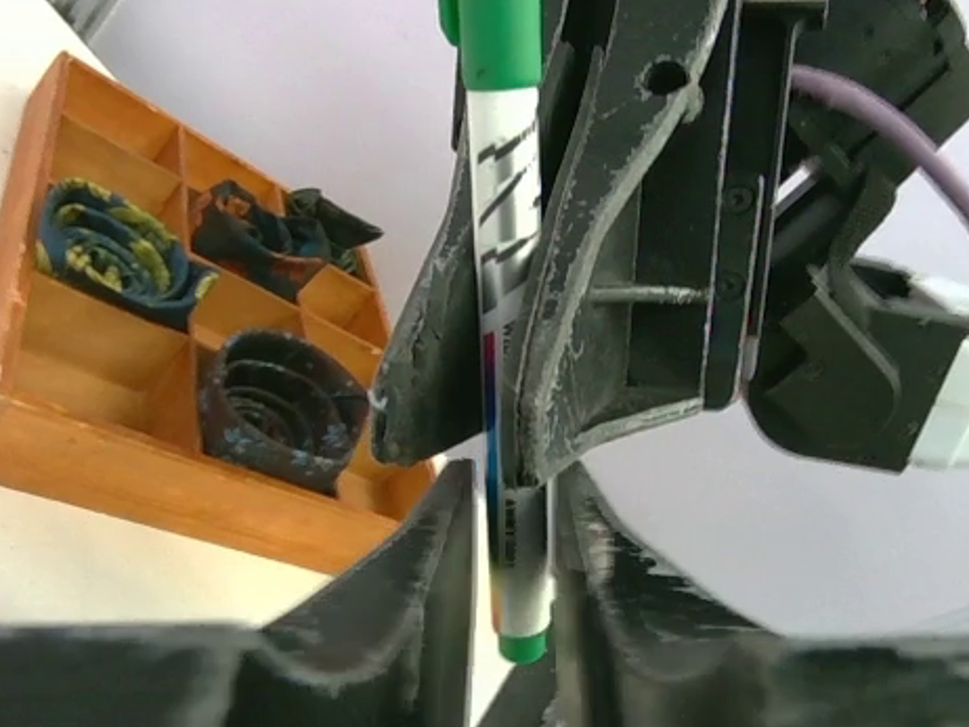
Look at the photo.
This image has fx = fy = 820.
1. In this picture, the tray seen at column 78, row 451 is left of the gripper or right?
With respect to the fingers, the tray is located on the left.
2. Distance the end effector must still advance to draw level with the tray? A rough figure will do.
Looking down the gripper's axis, the fingertips are behind the tray by 12 cm.
